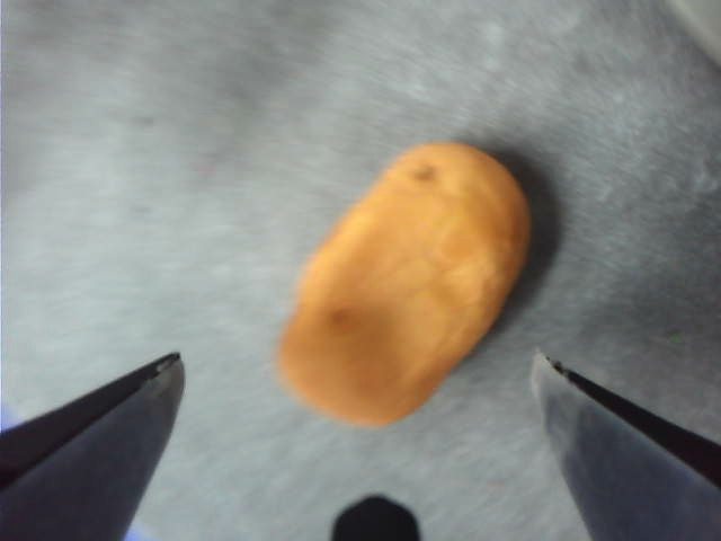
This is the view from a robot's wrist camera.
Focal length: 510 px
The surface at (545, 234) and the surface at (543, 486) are 83 millimeters apart.
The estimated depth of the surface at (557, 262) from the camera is 172 millimeters.
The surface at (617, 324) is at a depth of 164 millimeters.
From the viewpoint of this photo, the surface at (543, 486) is 166 millimeters away.
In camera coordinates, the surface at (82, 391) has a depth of 232 millimeters.
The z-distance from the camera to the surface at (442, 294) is 137 millimeters.
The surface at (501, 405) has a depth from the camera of 173 millimeters.
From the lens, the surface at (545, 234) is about 174 millimeters away.
